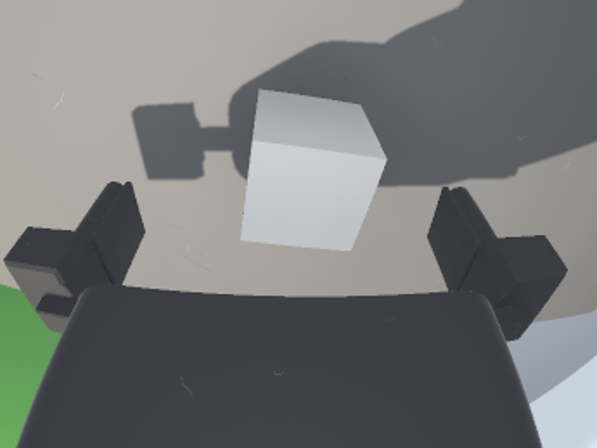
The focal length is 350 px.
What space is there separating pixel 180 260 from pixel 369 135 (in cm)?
11.6

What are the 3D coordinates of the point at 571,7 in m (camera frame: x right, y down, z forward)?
(0.111, -0.080, 0.090)

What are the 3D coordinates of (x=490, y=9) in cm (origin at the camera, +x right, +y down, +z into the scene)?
(6.9, -7.2, 9.4)

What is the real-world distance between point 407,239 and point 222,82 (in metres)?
0.114

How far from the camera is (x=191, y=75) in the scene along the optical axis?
10.8 cm

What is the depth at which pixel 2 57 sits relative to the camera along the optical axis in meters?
0.092

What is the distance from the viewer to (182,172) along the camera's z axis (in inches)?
5.33

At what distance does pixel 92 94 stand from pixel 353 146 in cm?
9.7

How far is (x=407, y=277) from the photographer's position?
0.624ft

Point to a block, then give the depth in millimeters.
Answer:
[310,172], 94 millimeters

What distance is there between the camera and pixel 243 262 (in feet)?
0.570

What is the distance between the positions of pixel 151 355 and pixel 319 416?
0.089ft

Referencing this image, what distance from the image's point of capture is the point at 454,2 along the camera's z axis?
3.68 inches

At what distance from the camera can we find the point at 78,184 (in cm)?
13.6

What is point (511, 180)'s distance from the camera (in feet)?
0.483
